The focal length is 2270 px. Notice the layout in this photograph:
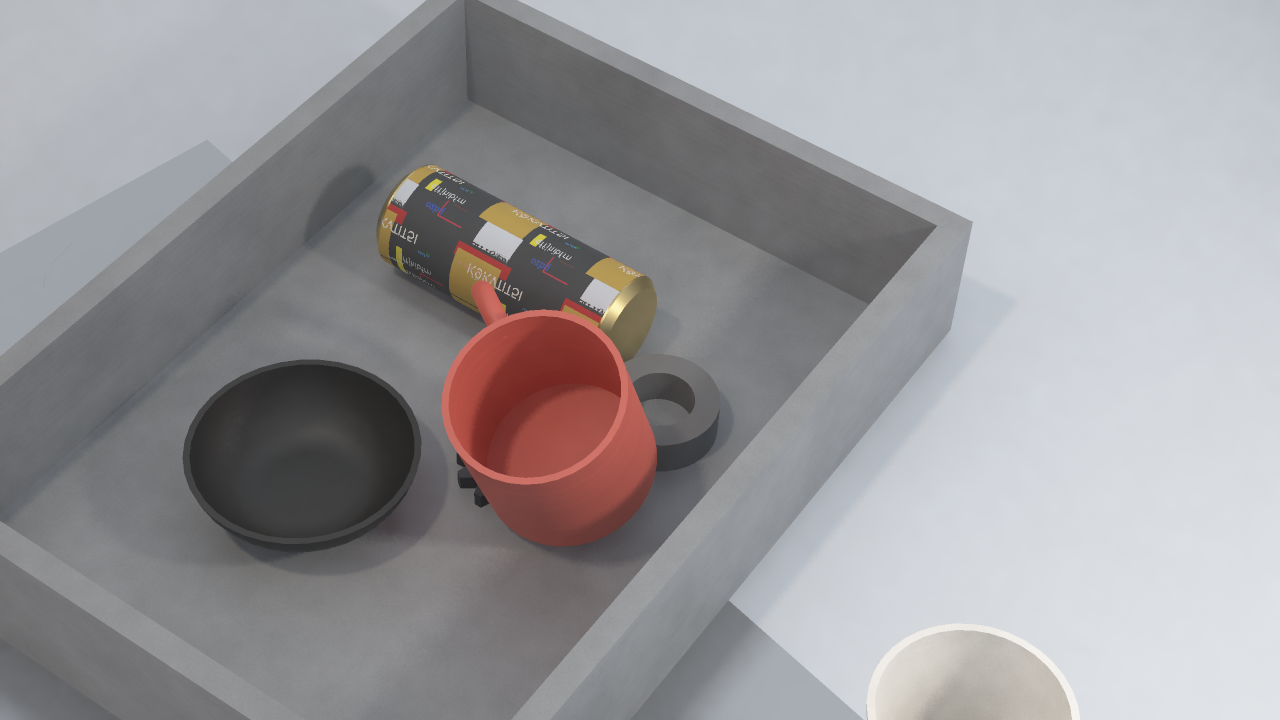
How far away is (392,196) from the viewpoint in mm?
1086

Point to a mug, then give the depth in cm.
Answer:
(548, 423), 102.7 cm

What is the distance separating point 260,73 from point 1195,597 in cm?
56.1

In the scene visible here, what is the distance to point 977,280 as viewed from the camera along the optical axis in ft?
3.737

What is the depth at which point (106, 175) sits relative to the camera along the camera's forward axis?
1.166 meters

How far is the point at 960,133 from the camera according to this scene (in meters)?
1.210

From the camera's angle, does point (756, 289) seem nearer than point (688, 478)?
No

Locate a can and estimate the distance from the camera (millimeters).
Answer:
[509,255], 1062 millimeters

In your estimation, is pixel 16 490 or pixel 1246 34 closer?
pixel 16 490

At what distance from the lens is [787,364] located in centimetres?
109.0

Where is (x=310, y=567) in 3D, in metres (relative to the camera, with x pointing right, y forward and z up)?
(-0.145, 1.002, -0.091)

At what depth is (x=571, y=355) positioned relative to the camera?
3.293ft

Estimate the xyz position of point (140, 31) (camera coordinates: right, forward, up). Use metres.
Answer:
(-0.272, 1.240, 0.179)

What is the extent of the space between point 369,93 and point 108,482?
233 mm

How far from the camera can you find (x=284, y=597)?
0.991 meters

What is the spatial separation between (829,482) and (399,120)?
0.294 meters

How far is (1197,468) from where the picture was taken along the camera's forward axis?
1064 mm

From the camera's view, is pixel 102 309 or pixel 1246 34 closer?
pixel 102 309

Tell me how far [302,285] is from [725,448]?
0.227 meters
